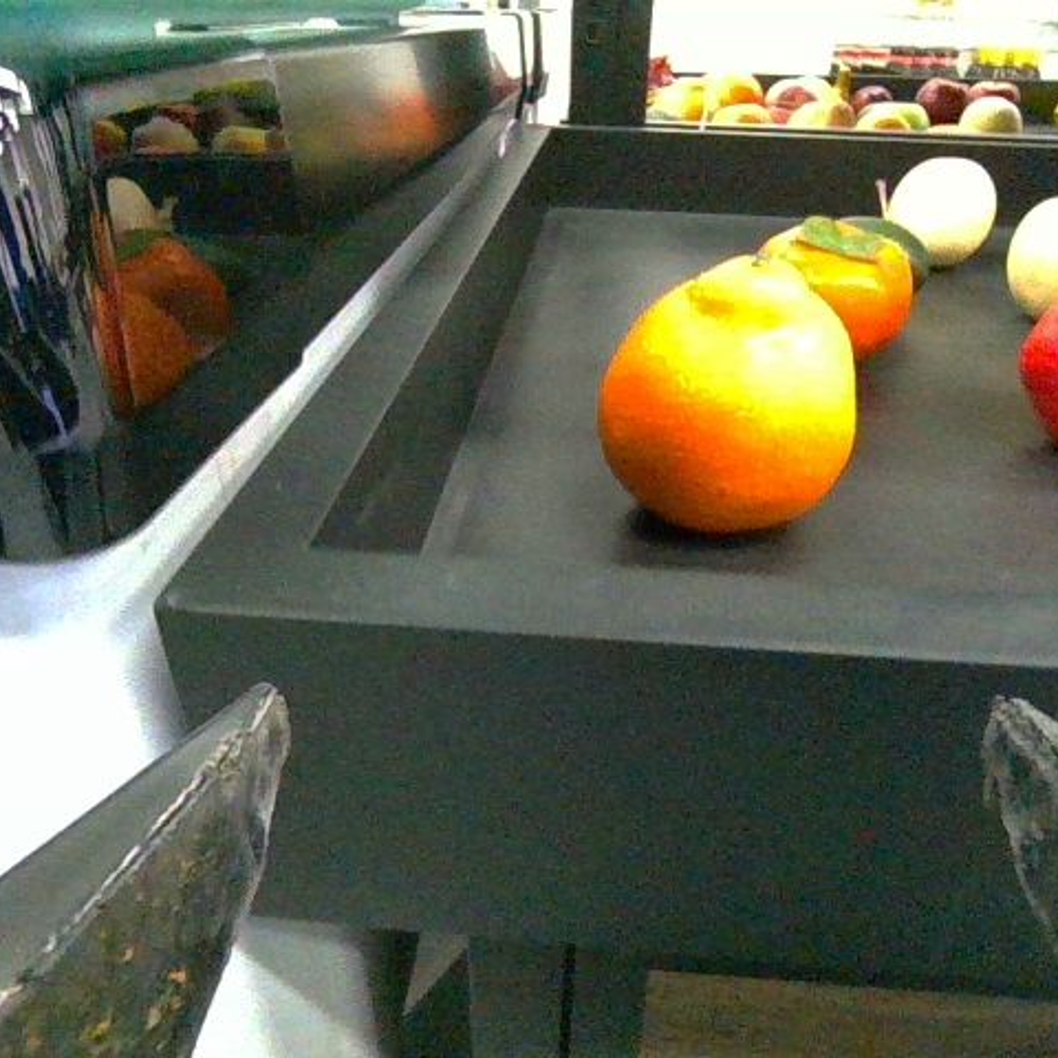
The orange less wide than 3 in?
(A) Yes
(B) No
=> (B) No
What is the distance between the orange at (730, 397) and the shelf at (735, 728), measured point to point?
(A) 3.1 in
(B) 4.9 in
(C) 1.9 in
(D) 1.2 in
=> (B) 4.9 in
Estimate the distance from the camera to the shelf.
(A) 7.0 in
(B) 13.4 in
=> (A) 7.0 in
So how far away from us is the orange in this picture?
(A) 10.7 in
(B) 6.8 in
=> (A) 10.7 in
